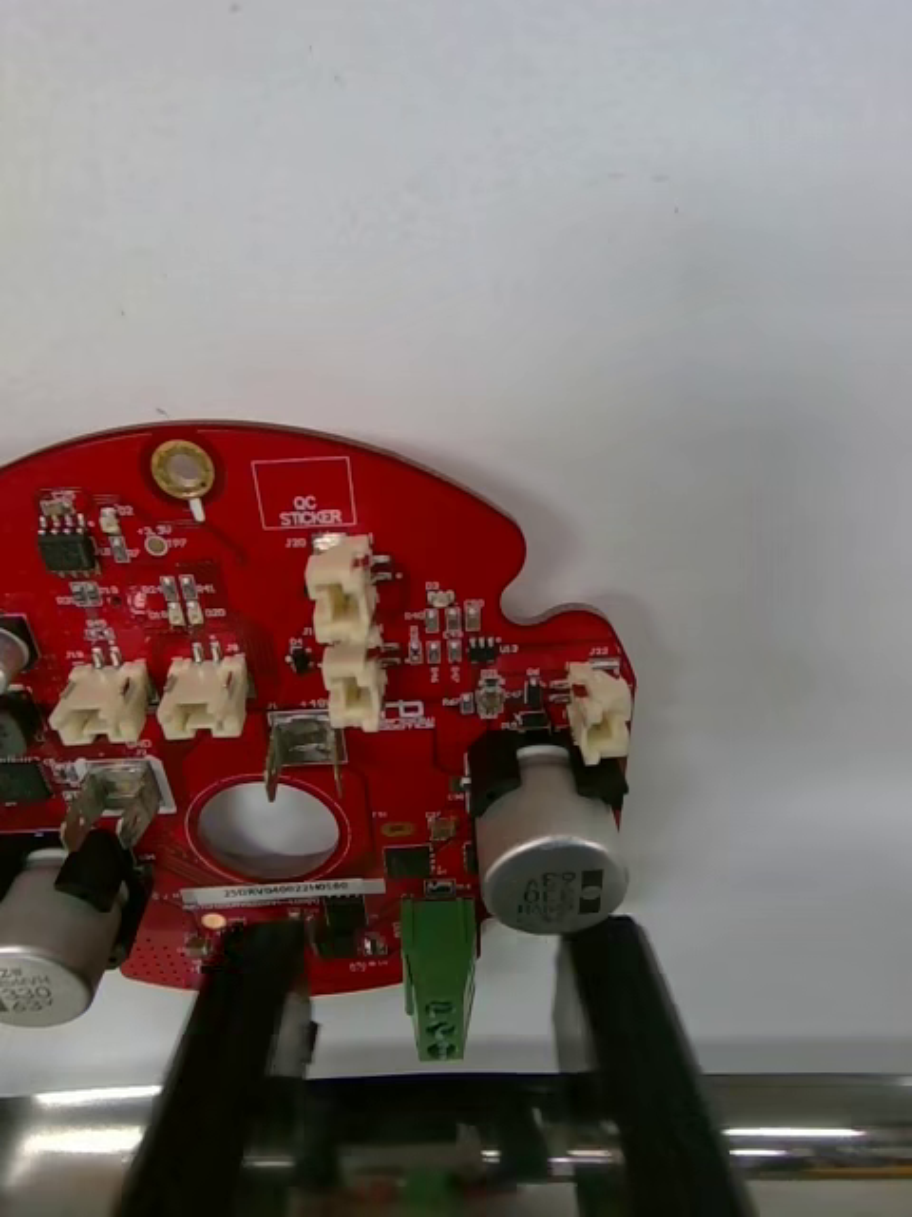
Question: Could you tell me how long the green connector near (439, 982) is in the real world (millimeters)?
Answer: About 21 millimeters

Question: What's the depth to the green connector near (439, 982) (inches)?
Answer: About 3.8 inches

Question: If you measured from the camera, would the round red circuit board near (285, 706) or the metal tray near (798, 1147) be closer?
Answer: The round red circuit board

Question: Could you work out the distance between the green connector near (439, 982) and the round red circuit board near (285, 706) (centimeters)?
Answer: About 4.3 centimeters

